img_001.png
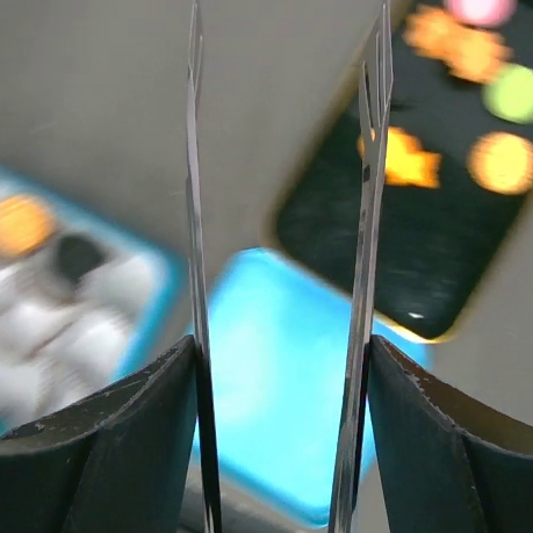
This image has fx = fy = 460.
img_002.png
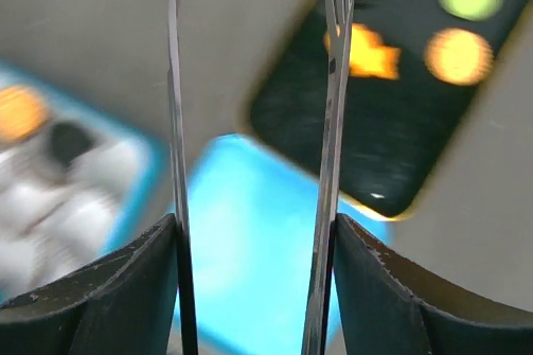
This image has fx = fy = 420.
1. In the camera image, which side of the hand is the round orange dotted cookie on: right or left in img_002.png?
Left
